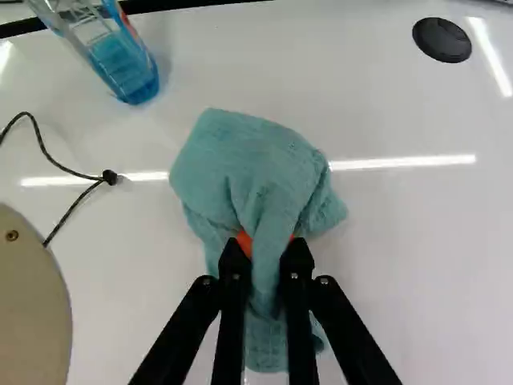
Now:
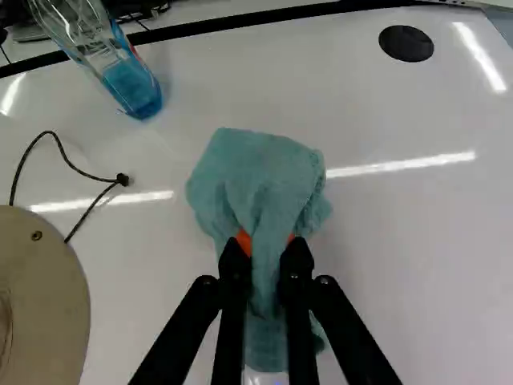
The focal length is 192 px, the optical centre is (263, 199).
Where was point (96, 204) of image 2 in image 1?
[79, 203]
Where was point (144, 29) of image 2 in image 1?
out of view
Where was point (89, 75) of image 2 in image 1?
[71, 50]
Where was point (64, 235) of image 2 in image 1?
[43, 236]
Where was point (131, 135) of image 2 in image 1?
[122, 123]
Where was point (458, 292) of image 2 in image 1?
[473, 326]
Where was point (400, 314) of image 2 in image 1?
[412, 348]
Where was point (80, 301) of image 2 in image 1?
[60, 313]
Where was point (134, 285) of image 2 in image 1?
[121, 299]
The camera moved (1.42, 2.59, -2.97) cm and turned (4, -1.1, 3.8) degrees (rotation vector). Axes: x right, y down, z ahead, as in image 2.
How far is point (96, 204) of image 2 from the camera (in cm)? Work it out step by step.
In image 1: (79, 203)
Lens distortion: small
Without the rotation = (79, 203) rotated by (-4, 1.1, -3.8) degrees = (86, 228)
Disparity in y = 228 - 204 = 24 px
Pixels from centre = 228 - 199 = 29 px
Depth = (focal length * move down - pixels from centre * move ahead) / disparity = (192 * 2.59 - 29 * (-2.97)) / 24 = (497.28 - (-86.13)) / 24 = 583.41 / 24 = 24.3 cm
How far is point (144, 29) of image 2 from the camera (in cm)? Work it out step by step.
In image 1: out of view, so can't triangulate
Depth by eye ≈ 34.6 cm
